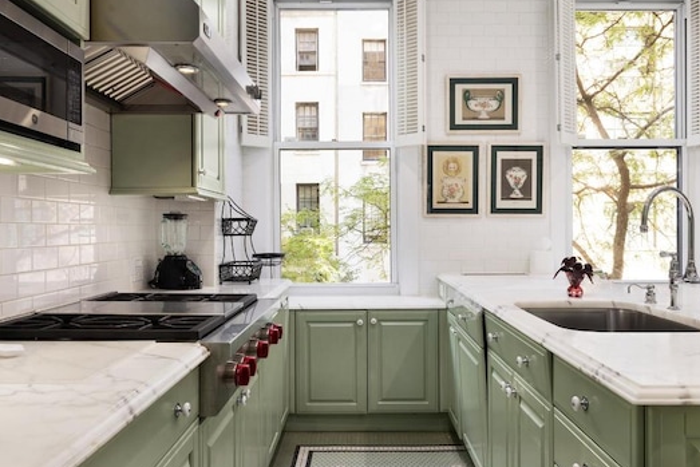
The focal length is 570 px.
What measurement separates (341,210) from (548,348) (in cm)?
261

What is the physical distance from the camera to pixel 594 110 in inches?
163

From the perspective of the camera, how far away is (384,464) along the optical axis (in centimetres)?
311

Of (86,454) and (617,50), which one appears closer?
(86,454)

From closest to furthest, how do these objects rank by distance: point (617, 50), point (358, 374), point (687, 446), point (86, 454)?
point (86, 454) → point (687, 446) → point (358, 374) → point (617, 50)

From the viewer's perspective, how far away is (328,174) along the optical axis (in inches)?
165

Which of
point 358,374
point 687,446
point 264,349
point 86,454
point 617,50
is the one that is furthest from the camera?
point 617,50

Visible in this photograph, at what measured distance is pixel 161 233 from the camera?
3142 mm

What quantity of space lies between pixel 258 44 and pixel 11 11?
110 inches

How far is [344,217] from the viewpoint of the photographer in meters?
4.16

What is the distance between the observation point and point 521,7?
13.3 ft

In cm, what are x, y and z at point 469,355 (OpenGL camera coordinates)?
(61, -62, -292)

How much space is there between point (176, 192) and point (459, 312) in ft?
5.30

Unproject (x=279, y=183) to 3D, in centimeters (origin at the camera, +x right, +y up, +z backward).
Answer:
(-51, 36, -416)

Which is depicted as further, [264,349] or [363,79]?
[363,79]

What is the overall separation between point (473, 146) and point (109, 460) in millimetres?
3448

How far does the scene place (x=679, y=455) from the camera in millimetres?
1171

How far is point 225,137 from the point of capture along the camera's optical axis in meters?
3.34

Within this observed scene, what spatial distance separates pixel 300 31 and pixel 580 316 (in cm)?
285

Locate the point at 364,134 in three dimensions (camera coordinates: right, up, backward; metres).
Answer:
(0.11, 0.72, -4.20)

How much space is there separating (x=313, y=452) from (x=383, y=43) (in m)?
2.84

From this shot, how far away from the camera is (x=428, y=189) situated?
4.04 m

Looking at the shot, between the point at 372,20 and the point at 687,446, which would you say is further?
the point at 372,20
